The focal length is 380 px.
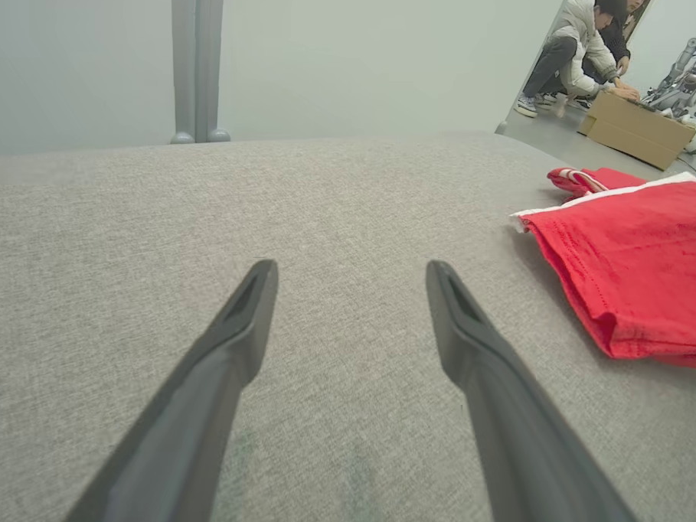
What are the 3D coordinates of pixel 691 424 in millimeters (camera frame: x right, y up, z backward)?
(209, -100, -221)

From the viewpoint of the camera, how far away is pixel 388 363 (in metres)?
0.186

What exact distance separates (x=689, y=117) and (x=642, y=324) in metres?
3.417

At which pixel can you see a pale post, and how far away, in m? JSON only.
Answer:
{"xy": [198, 65], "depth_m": 0.554}

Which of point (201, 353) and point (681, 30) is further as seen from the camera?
point (681, 30)

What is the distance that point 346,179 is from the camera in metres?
0.325

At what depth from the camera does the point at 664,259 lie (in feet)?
0.837

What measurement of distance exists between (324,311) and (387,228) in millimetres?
100

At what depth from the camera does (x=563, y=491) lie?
0.055 metres

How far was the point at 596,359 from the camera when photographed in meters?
0.232

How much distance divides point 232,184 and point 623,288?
0.933ft

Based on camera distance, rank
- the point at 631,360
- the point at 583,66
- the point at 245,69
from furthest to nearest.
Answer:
the point at 583,66 → the point at 245,69 → the point at 631,360

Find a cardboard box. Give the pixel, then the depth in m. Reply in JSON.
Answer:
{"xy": [635, 126], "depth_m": 2.258}

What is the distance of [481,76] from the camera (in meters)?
0.975

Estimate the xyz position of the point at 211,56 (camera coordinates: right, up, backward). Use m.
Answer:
(-0.210, 0.317, -0.556)

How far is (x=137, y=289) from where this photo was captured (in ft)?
0.598

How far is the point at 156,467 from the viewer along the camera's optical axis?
0.056m

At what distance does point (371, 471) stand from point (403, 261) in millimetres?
134

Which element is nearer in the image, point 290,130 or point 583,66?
point 290,130
